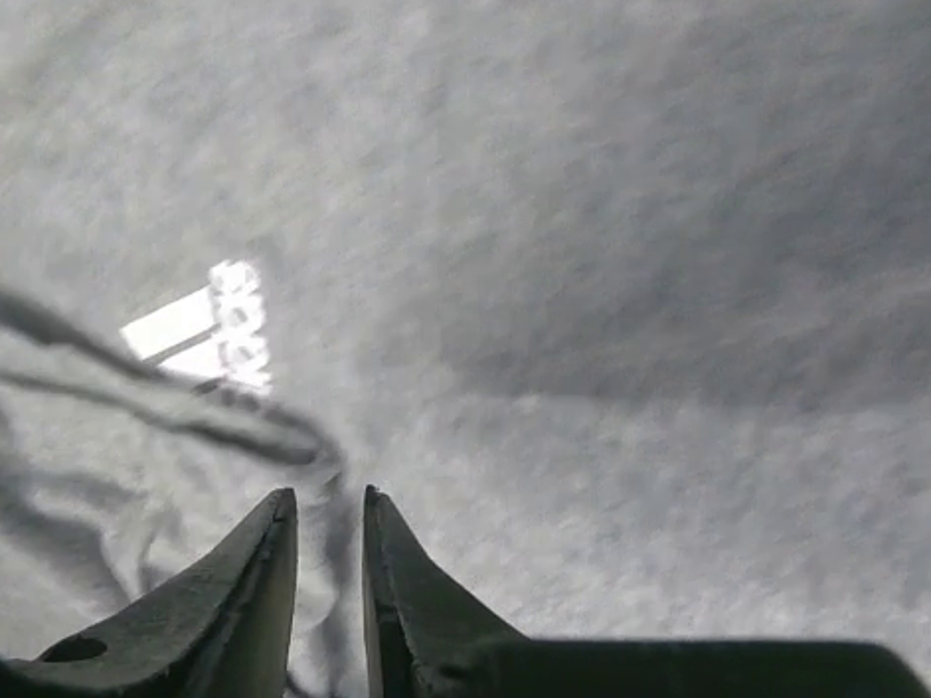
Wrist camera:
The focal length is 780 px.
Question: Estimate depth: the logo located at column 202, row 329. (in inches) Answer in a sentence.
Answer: The depth of the logo located at column 202, row 329 is 7.2 inches.

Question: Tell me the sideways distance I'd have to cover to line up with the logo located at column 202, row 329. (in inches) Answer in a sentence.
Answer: To line the gripper up with the logo located at column 202, row 329, it needs to move 1.2 inches left.

